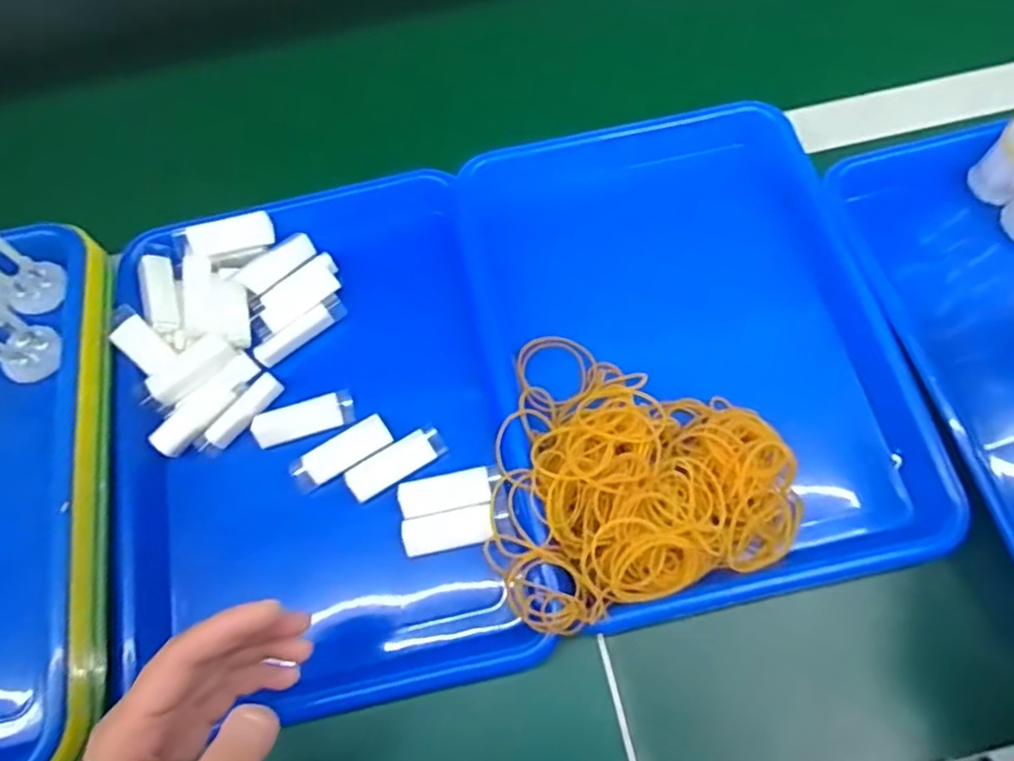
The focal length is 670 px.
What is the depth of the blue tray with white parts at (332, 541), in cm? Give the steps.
Edges: (332, 190), (332, 714)
Physical size: about 33.8 cm
Size in pixels = 714 - 190 = 524 px
Distance = focal length * physical size / size in pixels = 670 * 33.8 / 524 = 43.2 cm
